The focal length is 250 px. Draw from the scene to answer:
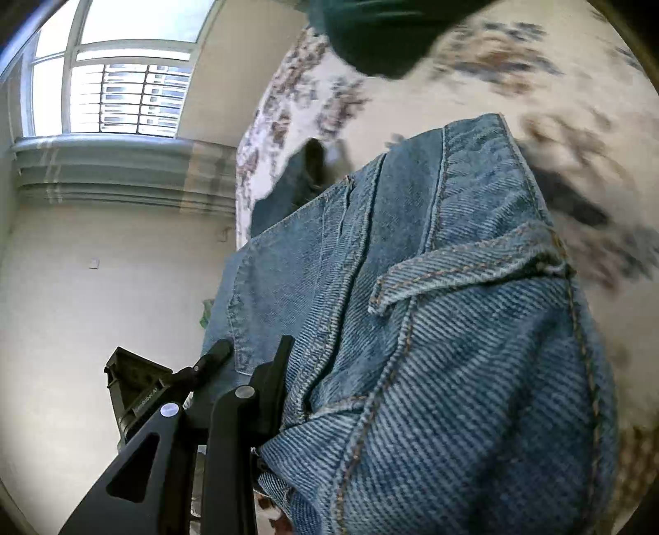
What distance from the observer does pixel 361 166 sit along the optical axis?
0.47m

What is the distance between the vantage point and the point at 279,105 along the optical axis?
792 millimetres

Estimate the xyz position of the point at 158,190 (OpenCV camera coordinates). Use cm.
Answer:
(-141.0, -73.7, 171.4)

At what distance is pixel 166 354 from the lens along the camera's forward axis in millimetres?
1658

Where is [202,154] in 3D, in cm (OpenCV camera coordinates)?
(-94.2, -91.9, 158.5)

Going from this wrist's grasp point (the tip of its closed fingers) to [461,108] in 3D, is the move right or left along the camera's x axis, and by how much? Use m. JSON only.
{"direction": "right", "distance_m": 0.194}

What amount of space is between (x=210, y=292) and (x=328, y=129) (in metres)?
1.80

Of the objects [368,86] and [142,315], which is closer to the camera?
[368,86]

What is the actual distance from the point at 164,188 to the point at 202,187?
33.7 cm

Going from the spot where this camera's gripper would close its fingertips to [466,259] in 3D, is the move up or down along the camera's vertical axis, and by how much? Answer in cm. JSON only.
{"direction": "up", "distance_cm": 4.4}

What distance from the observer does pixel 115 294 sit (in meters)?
1.54

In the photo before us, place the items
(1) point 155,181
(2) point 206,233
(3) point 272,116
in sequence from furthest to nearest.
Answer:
(2) point 206,233 > (1) point 155,181 > (3) point 272,116

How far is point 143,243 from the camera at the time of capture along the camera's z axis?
1.80 meters

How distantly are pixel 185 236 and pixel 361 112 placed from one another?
2.06 meters

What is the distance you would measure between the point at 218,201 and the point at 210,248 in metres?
0.41

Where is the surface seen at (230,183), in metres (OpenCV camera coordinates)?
(-0.808, -0.775, 1.892)

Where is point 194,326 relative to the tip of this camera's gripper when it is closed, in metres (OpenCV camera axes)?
(-1.077, 0.314, 1.716)

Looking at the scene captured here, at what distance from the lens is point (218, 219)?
2.25m

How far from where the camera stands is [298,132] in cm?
66.4

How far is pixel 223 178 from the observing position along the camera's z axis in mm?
1825

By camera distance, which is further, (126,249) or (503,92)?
(126,249)

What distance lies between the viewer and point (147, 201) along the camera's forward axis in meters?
1.73

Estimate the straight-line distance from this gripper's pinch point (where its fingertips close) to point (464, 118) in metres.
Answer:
0.38

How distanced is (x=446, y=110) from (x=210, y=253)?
2168 millimetres

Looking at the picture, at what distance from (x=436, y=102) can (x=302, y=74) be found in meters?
0.57

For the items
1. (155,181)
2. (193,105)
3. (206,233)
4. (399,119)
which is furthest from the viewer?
(206,233)

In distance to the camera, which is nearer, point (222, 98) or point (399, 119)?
point (399, 119)
